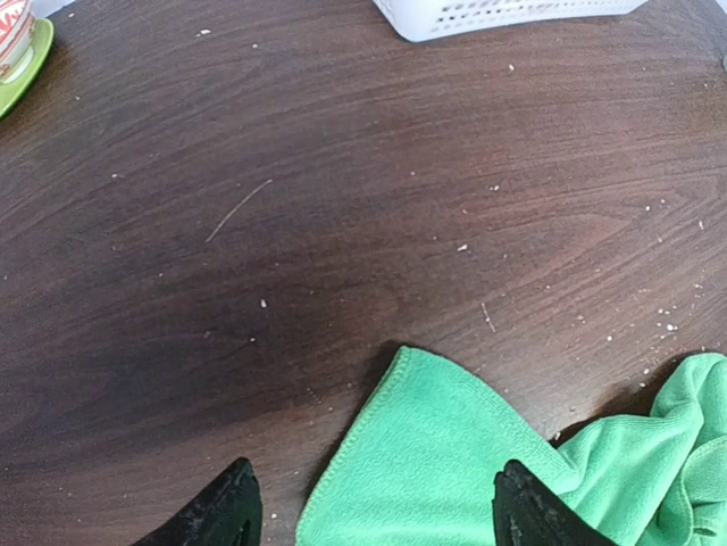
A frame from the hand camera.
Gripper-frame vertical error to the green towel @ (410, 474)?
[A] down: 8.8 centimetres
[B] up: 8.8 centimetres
[A]
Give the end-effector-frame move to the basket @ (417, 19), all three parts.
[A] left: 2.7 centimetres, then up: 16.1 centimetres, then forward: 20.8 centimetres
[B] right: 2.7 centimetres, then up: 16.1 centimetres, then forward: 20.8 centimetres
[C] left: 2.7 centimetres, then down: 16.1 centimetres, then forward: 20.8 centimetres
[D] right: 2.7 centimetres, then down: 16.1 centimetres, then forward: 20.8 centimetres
[B]
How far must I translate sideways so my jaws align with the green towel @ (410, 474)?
Right: 1.9 centimetres.
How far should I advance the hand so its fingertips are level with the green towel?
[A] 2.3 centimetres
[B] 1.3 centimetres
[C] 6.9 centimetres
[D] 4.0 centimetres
[C]
